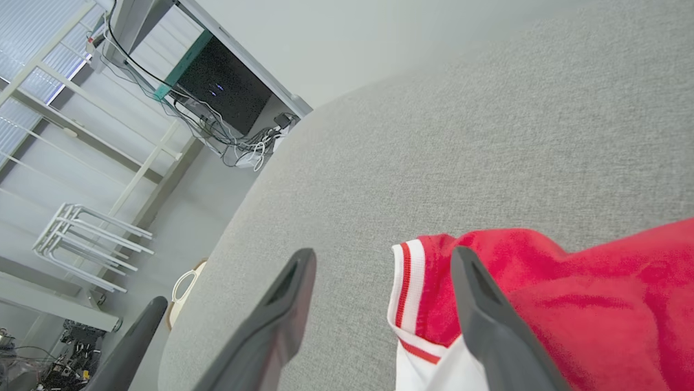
Prompt: Work out how far the surface at column 460, row 103 is from the camera's viewpoint. (in inches)
Response: 12.6 in

Prompt: How much distance separates the camera from the surface at column 579, row 143, in inches?
Response: 7.7 in

Prompt: How far away does the surface at column 439, row 97 sit from the point where this was shot, in inches?
Response: 14.0 in

Prompt: Is the surface at column 488, row 168 more in the foreground than the surface at column 250, row 346?
Response: no

Prompt: the surface at column 554, row 101 vs the surface at column 291, row 288, which is further away
Response: the surface at column 554, row 101

Prompt: What distance separates the surface at column 579, row 143 from the surface at column 291, row 288, in inches?
Response: 7.6 in

